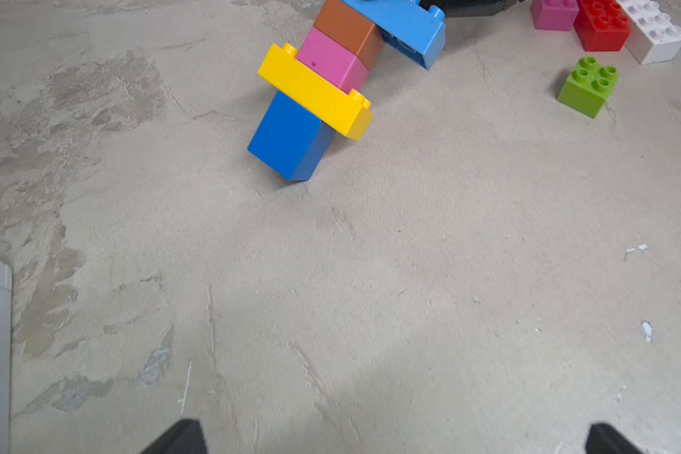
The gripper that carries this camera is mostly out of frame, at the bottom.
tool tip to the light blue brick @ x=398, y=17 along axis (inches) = 7.1
